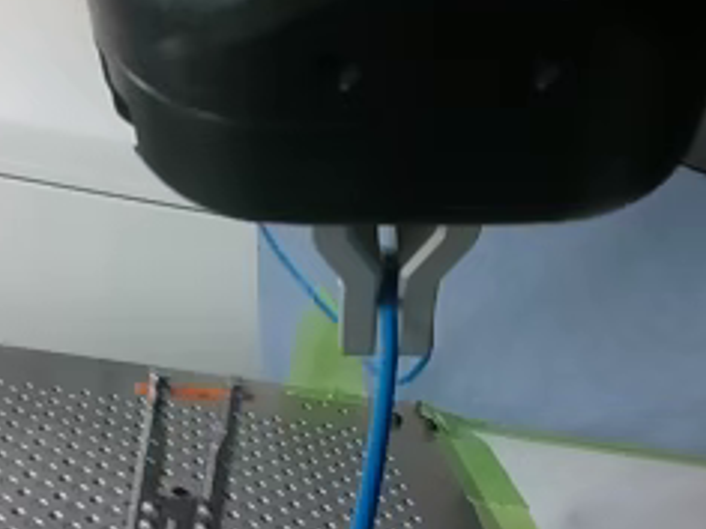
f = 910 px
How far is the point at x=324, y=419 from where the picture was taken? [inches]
27.4
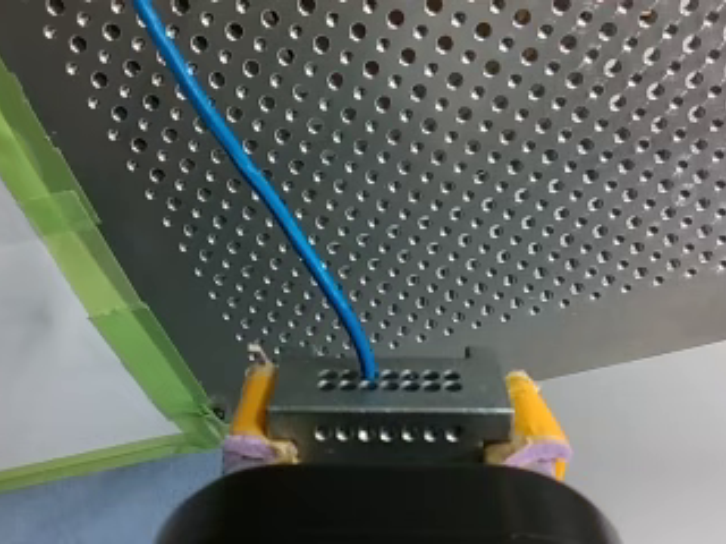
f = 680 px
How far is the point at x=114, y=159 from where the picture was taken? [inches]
15.9
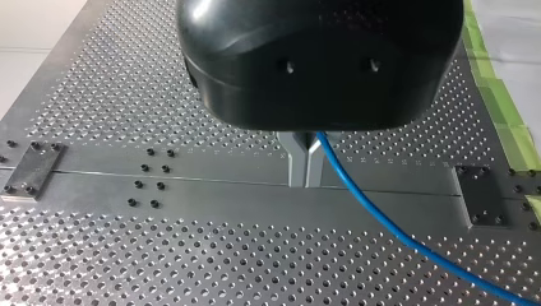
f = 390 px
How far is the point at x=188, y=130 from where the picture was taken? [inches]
24.0
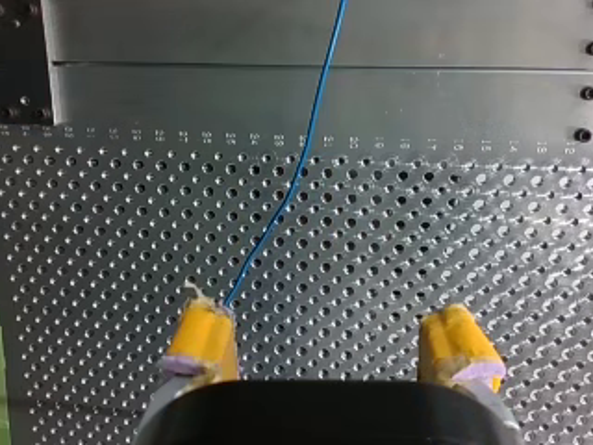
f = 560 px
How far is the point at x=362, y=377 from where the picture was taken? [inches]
19.1
